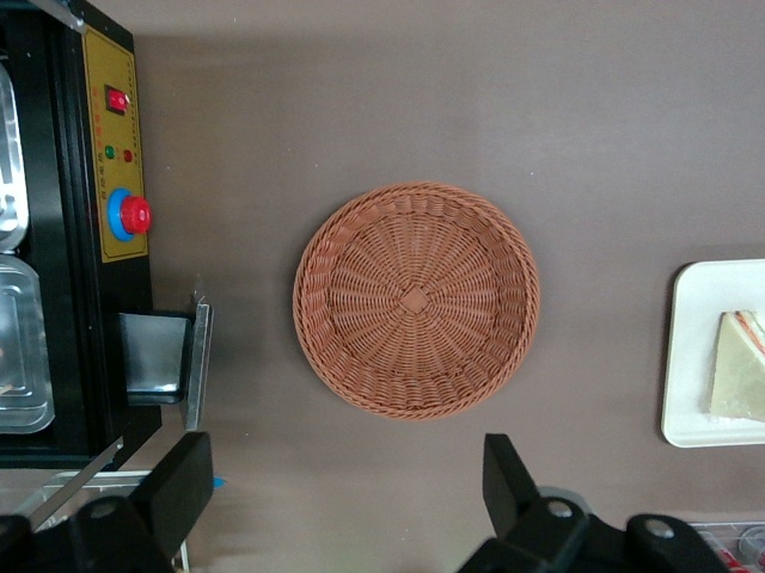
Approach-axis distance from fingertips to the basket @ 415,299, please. The basket @ 415,299: 42.9 centimeters.
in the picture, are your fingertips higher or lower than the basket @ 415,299 In the picture, the fingertips appear lower than the basket @ 415,299.
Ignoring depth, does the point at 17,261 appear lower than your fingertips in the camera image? No.
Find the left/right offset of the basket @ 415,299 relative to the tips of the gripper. Roughly 5.2 centimeters to the right for the basket @ 415,299.
